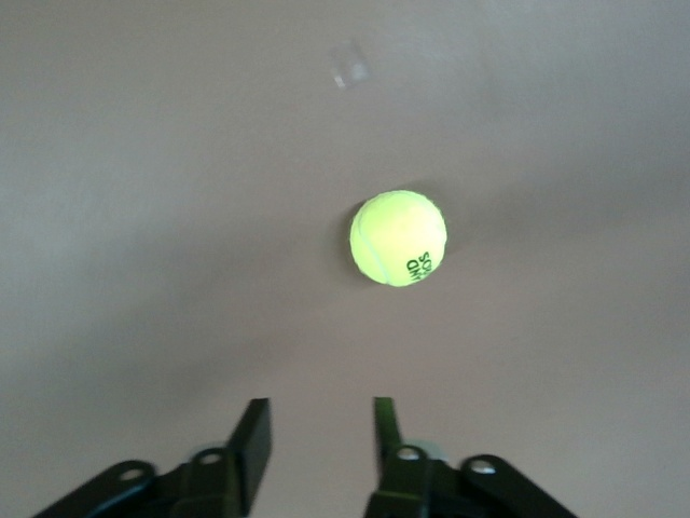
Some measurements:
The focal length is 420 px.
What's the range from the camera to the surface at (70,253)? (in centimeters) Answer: 31 centimeters
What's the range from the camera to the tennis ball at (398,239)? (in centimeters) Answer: 27 centimeters
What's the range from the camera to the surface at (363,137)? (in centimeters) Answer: 31 centimeters
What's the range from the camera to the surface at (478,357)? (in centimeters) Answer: 37 centimeters
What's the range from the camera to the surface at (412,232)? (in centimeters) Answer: 27 centimeters
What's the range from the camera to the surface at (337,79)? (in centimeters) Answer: 30 centimeters
